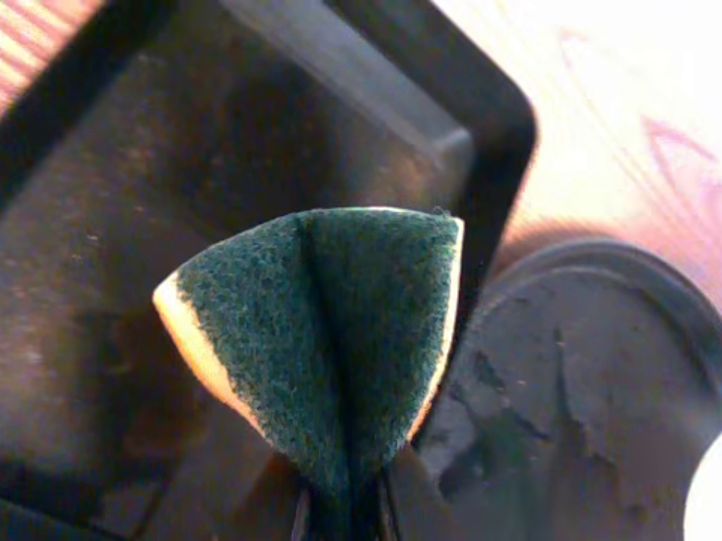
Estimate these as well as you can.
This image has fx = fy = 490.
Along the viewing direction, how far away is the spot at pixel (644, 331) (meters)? Estimated at 0.348 m.
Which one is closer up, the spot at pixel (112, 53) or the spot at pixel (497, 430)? It's the spot at pixel (112, 53).
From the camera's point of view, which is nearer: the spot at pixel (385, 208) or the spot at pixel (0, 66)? The spot at pixel (0, 66) is in front.
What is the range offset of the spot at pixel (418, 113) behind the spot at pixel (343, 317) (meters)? That's about 0.188 m.
